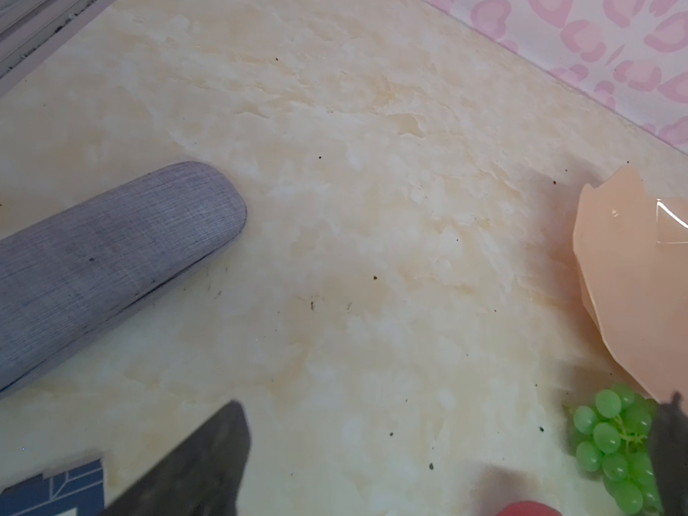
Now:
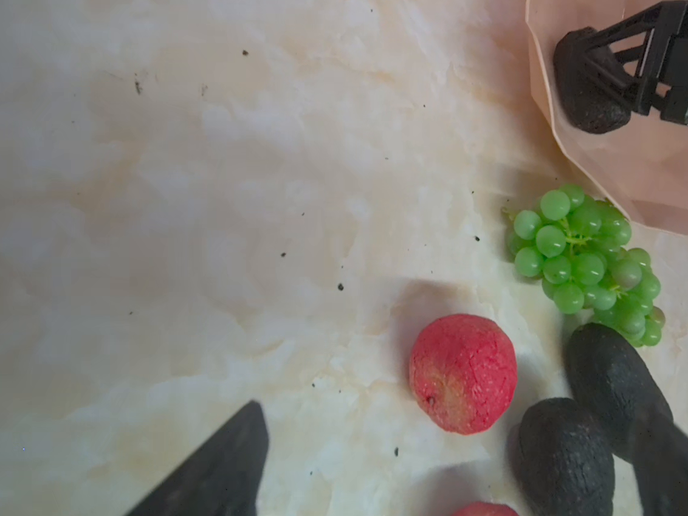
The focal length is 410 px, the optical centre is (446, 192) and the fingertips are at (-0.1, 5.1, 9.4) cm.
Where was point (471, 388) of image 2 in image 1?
out of view
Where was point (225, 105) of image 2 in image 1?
[361, 315]
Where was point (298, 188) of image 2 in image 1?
[404, 379]
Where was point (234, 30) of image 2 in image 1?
[369, 262]
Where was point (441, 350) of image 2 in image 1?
out of view
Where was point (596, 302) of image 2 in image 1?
[655, 503]
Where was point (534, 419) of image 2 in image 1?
out of view
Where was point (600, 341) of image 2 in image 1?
out of view
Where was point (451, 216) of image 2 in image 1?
[518, 407]
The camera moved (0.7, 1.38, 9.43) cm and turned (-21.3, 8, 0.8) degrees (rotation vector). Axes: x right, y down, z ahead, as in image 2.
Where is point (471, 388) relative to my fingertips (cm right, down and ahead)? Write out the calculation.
Same point in image 1: out of view, so can't triangulate
Depth ~ 19.5 cm
Right of the camera ~ 1.2 cm
Down from the camera ~ 8.7 cm
From the fingertips = (right, down, depth) - fingertips = (1.2, 8.7, 19.5) - (-0.1, 5.1, 9.4) = (1.3, 3.6, 10.1) cm
Between the fingers? no
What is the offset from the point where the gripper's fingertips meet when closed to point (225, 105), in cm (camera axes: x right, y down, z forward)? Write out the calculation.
Same point in image 1: (361, 315)
Lens distortion: small
Without the rotation = (361, 315) rotated by (21.3, -8, -0.8) degrees = (304, 162)
Parallax in x = 304 - 225 = 79 px
Pixels from centre = 304 - 446 = -142 px
Depth = (focal length * move right - pixels from centre * move ahead) / parallax = (410 * 0.7 - (-142) * 9.43) / 79 = (287 - (-1339.06)) / 79 = 1626.06 / 79 = 20.6 cm
Right of the camera ~ -11.1 cm
Down from the camera ~ -4.1 cm
From the fingertips = (right, down, depth) - fingertips = (-11.1, -4.1, 20.6) - (-0.1, 5.1, 9.4) = (-11.0, -9.2, 11.2) cm
Between the fingers? no
